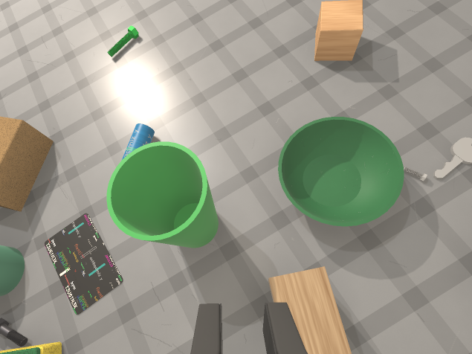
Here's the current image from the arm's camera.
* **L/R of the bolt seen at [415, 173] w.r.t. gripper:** right
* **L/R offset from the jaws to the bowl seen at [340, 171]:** 10.5 cm to the right
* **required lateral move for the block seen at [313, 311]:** right
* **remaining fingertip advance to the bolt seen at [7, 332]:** 8.8 cm
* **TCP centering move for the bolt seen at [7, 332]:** 20.6 cm to the left, then 11.8 cm down
